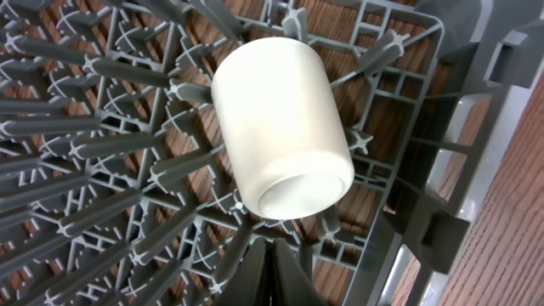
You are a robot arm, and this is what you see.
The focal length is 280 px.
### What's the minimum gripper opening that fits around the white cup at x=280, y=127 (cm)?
Maybe 6.1 centimetres.

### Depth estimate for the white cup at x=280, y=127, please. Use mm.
Maybe 125 millimetres.

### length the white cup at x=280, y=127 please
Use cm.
I'd put the white cup at x=280, y=127 at 9.7 centimetres.

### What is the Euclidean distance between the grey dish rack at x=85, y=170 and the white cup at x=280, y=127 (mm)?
Roughly 213 millimetres in a straight line.

